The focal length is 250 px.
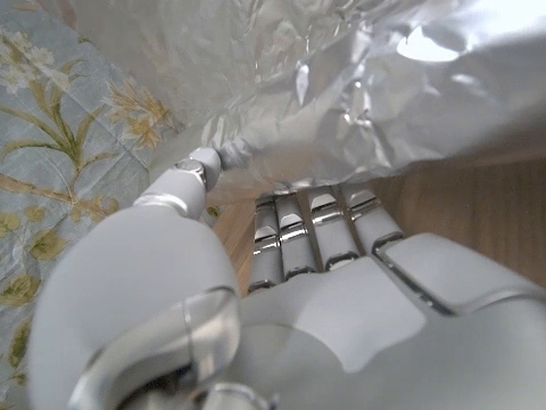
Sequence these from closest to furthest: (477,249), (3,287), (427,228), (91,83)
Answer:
(477,249)
(427,228)
(3,287)
(91,83)

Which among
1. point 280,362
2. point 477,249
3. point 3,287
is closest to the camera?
point 280,362

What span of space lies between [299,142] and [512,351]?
0.08 meters

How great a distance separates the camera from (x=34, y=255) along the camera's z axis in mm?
280

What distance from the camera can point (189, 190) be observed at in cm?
9.9

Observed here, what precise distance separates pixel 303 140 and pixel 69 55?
41.2cm

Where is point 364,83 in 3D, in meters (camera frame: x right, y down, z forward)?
(0.031, -0.038, 0.088)

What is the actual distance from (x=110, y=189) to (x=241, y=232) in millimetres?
189

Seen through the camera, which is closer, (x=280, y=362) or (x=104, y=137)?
(x=280, y=362)

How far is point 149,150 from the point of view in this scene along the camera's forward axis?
39.3 centimetres

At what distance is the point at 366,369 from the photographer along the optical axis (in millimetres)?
49

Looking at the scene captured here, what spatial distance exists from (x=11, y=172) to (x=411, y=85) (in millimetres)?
390

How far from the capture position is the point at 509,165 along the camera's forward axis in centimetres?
15.7

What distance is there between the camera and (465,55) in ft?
0.23

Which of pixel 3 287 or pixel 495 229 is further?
pixel 3 287

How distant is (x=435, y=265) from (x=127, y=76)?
1.535ft

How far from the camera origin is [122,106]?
0.38 meters

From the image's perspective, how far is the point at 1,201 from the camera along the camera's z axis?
26.8 centimetres

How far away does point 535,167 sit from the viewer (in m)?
0.15

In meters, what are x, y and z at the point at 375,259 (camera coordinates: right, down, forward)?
(0.031, 0.015, 0.078)

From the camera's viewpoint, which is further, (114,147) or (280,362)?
(114,147)

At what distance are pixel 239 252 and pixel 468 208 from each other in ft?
0.76

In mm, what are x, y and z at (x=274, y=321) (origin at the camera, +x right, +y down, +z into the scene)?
(0, 30, 69)
